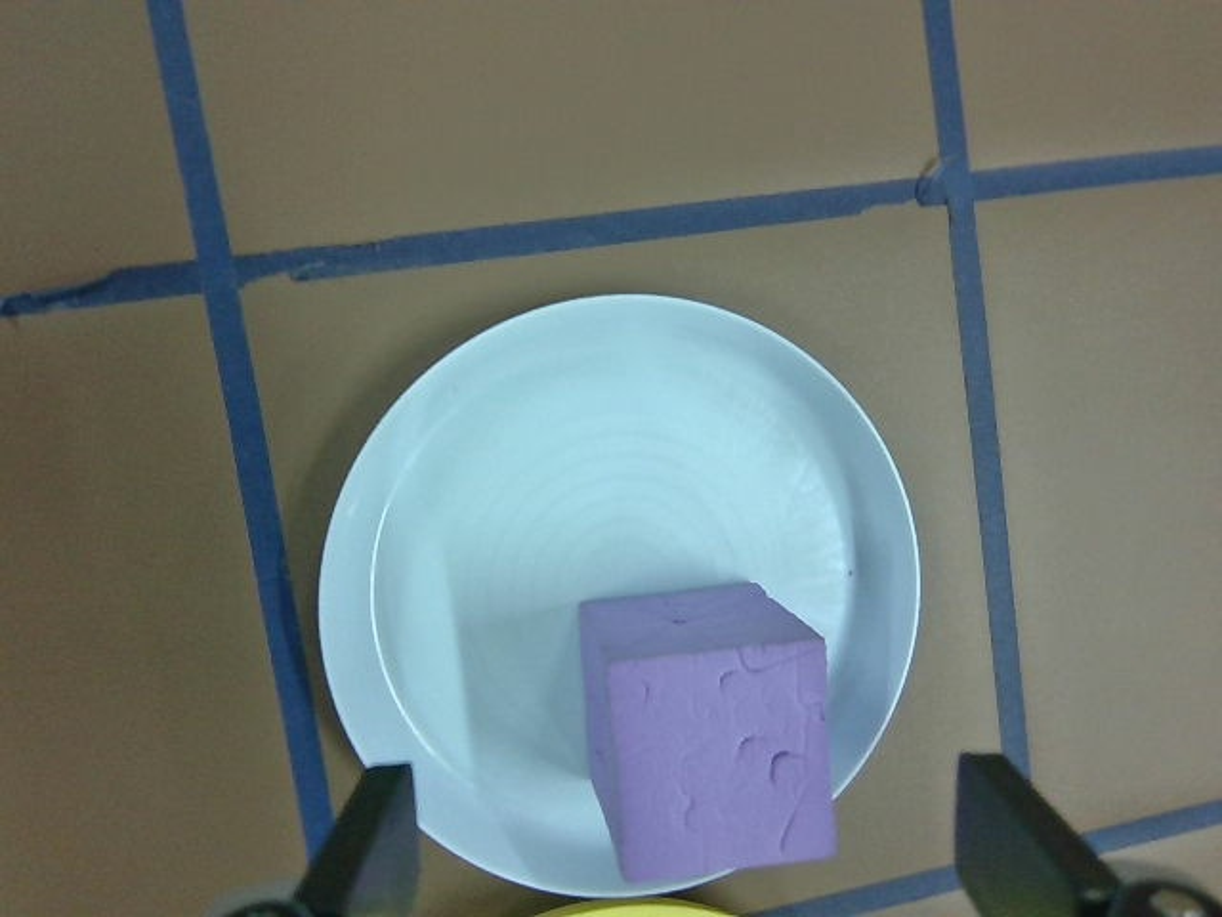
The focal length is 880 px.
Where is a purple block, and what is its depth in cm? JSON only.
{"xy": [707, 679], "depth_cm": 23.1}
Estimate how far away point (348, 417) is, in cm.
27.8
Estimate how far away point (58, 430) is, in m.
0.265
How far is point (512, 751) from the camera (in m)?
0.288
